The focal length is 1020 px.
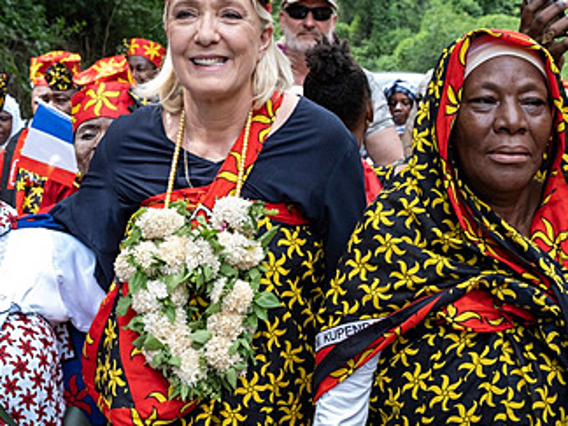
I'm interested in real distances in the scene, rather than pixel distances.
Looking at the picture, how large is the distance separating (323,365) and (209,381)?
13.9 inches

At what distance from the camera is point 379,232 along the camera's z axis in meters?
2.89

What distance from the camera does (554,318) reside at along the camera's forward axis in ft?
9.15

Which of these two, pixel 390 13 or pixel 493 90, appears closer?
pixel 493 90

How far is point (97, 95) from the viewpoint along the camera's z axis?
5300mm

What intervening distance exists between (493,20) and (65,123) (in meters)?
24.7

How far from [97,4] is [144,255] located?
21.0 meters

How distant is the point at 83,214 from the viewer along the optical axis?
3.41m

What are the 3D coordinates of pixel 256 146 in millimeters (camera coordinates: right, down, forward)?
(-87, -210, 3254)

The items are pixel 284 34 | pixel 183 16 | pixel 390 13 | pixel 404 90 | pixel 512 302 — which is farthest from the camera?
pixel 390 13

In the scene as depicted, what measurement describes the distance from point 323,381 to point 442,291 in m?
0.41

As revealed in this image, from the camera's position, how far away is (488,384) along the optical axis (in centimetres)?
272

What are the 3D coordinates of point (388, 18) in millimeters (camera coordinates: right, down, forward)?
(3793, -7131, 38442)

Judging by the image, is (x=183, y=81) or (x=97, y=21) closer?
(x=183, y=81)

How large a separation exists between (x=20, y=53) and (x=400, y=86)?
1264 centimetres

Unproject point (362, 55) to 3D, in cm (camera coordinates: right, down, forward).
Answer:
(263, -537, 3555)

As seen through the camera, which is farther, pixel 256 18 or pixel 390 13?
pixel 390 13

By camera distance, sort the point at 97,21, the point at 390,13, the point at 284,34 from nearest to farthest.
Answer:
the point at 284,34 → the point at 97,21 → the point at 390,13

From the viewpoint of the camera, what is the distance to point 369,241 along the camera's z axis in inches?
114

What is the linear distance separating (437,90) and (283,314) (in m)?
0.80

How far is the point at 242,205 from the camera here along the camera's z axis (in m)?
3.07

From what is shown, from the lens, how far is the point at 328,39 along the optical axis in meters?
5.20

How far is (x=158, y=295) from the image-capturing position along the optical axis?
3.05 m
